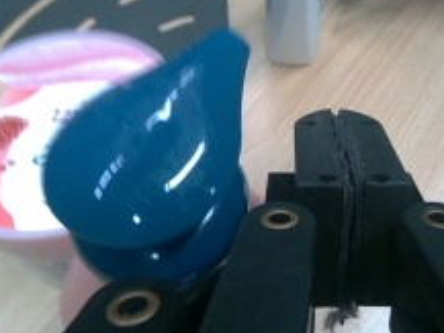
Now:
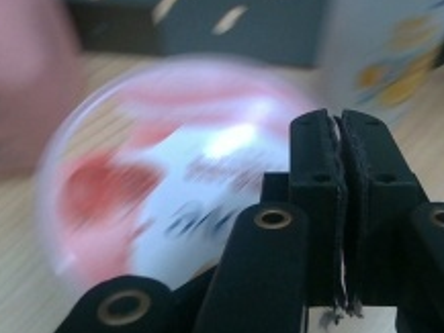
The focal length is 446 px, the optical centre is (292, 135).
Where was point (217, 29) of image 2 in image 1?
hidden
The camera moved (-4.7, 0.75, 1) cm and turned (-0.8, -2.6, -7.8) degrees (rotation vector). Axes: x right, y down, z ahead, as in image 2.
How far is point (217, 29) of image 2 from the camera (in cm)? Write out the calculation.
In image 1: hidden, so can't triangulate
Depth ≈ 26.7 cm
